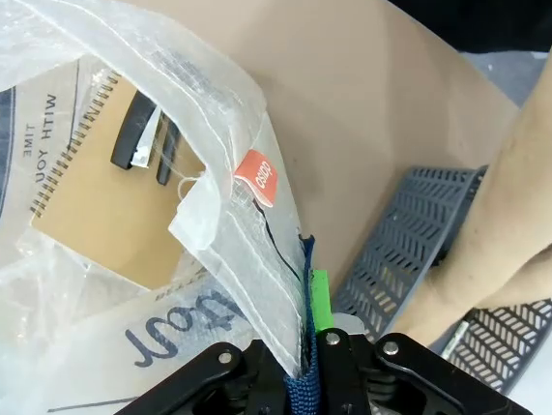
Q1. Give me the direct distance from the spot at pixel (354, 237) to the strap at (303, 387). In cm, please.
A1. Just about 30.8 centimetres.

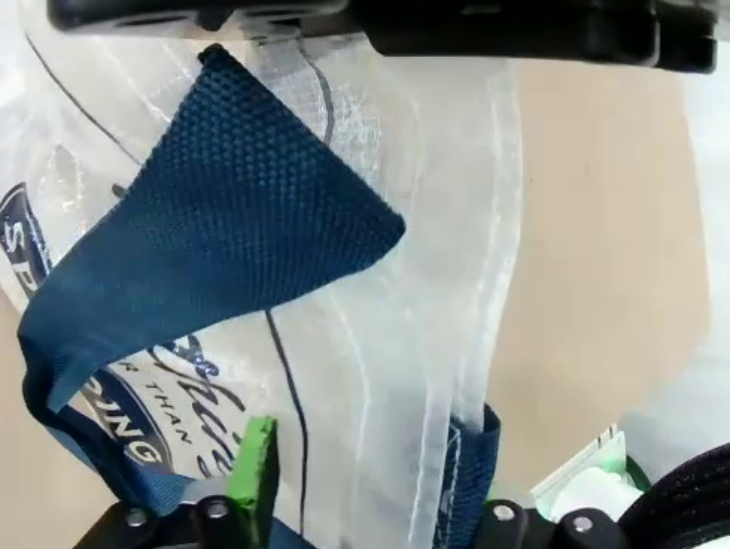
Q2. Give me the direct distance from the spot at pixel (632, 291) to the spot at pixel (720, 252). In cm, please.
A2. Just about 26.0 centimetres.

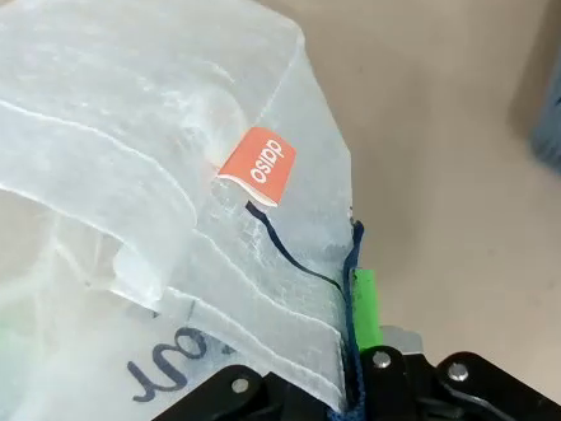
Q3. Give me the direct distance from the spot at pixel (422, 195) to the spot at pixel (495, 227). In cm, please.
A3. Just about 7.7 centimetres.

